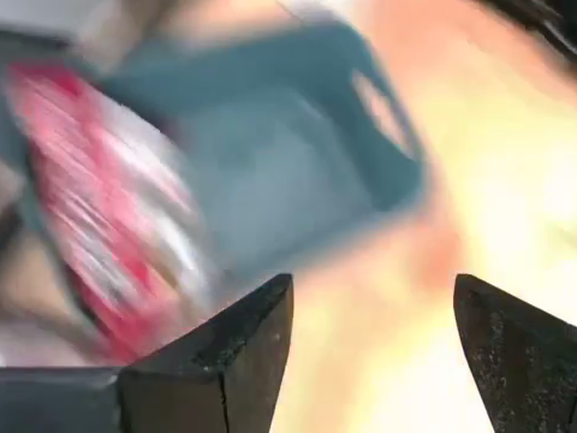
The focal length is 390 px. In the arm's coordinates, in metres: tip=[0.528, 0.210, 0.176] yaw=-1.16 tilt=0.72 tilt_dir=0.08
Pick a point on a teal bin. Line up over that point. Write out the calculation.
Teal bin: pixel (297, 143)
Spot straight below the gripper: (284, 326)
Gap right in the picture ≈ 0.004 m
Gap up in the picture ≈ 0.137 m
Picture right, in the arm's axes = (cos(yaw), sin(yaw)) = (cos(-1.16), sin(-1.16)) = (0.399, -0.917)
Picture up, in the arm's axes = (-sin(yaw), cos(yaw)) = (0.917, 0.399)
Move = gap right · picture right + gap up · picture up = 0.004 · (0.399, -0.917) + 0.137 · (0.917, 0.399) = (0.127, 0.051) m
Target = tip + move = (0.528, 0.210) + (0.127, 0.051) = (0.655, 0.261) m
Distance to move = √(0.127² + 0.051²) = 0.137 m
Lined up before the move (within 0.02 m)? 0.137 ≥ 0.02, so no
